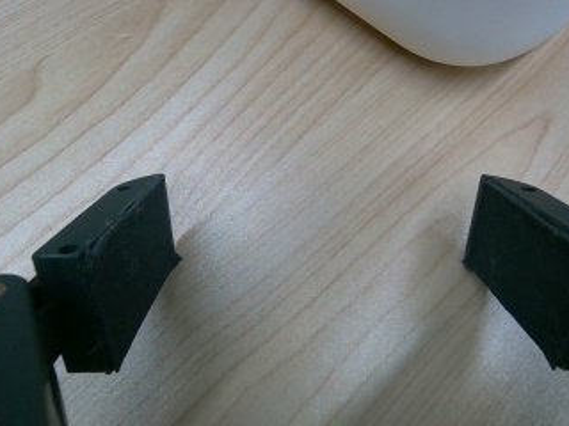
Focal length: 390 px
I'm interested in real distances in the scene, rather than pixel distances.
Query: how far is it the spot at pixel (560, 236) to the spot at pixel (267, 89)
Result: 3.7 inches
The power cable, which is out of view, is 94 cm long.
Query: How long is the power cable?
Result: The power cable is 94 cm long.
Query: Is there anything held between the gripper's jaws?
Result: No, nothing is held
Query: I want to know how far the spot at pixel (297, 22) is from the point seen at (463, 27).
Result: 2.2 inches
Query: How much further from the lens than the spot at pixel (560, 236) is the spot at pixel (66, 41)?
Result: 2.9 inches
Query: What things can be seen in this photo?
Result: Two black gripper jaws and part of a smooth white object over a wood-grain surface.
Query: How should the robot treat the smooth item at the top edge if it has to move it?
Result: Grip it gently and move slowly
